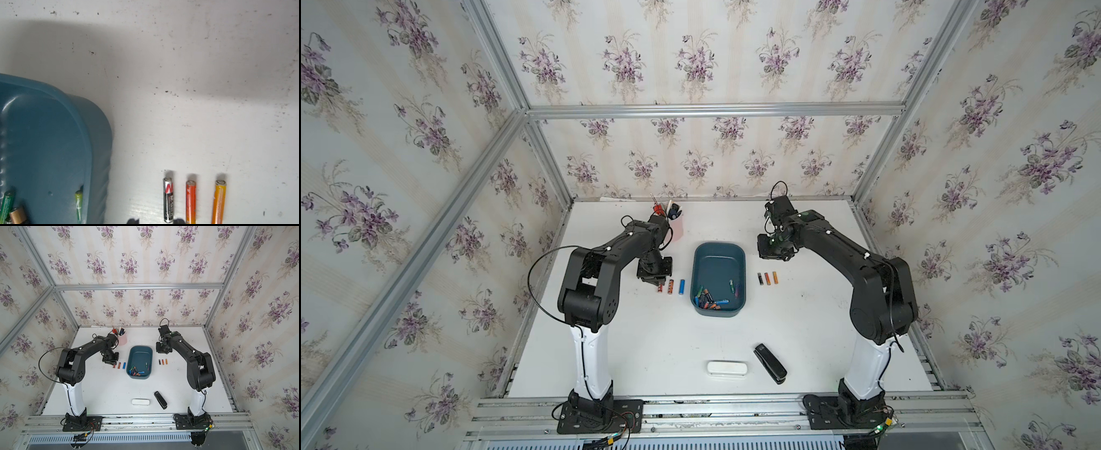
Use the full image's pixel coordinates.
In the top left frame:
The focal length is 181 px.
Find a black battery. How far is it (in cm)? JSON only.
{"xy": [167, 199], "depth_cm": 18.0}
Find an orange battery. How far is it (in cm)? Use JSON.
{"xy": [219, 203], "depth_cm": 17.2}
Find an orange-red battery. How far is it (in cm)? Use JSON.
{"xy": [191, 203], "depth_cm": 17.7}
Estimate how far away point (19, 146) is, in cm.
21.3
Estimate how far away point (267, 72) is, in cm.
15.9
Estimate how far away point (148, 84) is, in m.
0.178
